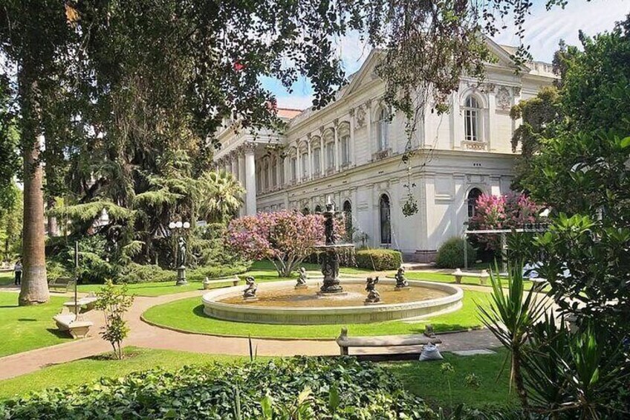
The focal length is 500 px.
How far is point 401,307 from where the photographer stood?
12.9 m

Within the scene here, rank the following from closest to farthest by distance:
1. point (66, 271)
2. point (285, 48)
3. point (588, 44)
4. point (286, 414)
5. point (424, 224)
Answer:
point (286, 414), point (285, 48), point (588, 44), point (66, 271), point (424, 224)

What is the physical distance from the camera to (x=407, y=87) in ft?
19.2

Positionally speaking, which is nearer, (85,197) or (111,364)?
(111,364)

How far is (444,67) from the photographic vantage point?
570 cm

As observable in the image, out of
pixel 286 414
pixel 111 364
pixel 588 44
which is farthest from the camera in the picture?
pixel 588 44

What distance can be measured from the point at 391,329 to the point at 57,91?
8603 millimetres

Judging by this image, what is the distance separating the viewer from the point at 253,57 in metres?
4.87

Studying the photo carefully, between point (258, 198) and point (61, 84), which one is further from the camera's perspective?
point (258, 198)

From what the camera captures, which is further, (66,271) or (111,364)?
(66,271)

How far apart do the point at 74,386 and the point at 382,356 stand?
479 cm

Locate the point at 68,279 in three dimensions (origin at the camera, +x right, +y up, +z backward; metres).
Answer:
(-11.89, -3.34, -24.14)

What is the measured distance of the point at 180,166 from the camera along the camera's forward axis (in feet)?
99.3

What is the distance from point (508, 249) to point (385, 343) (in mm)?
4635

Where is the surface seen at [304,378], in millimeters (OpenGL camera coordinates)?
(-119, -1858, -5508)

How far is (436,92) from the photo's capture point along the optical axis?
603 centimetres

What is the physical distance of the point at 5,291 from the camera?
23.2 meters

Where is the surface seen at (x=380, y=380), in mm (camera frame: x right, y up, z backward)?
(753, -1948, -5727)

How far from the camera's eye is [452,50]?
5.59m

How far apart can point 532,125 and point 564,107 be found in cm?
1039

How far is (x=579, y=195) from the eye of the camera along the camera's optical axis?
4.14 meters

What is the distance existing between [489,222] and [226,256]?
16.5 meters

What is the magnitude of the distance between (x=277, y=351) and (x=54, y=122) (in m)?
6.29
